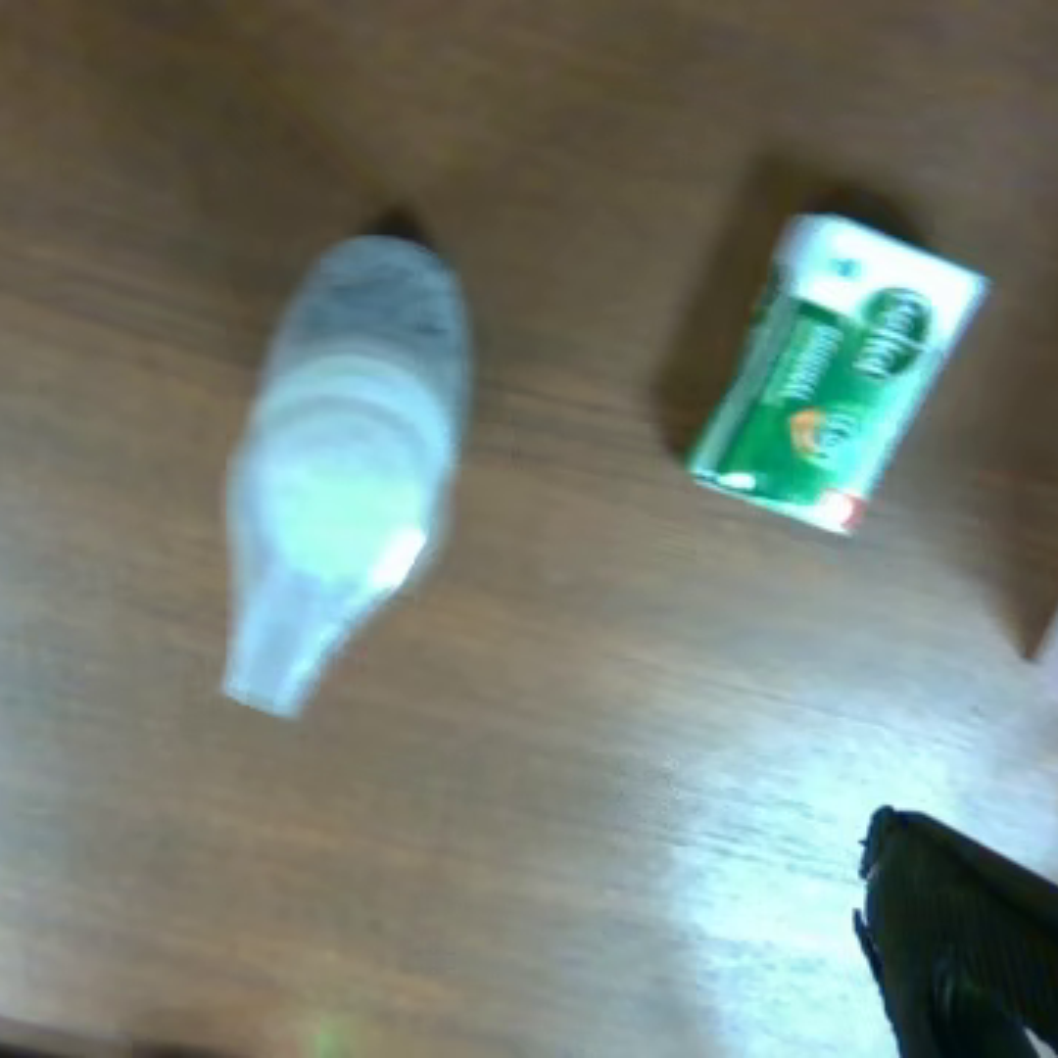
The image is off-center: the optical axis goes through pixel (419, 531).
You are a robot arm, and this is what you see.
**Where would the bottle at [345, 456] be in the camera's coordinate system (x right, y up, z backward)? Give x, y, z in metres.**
[-0.012, 0.013, -0.162]

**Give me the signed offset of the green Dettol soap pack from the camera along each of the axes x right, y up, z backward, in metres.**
[0.134, 0.067, -0.282]

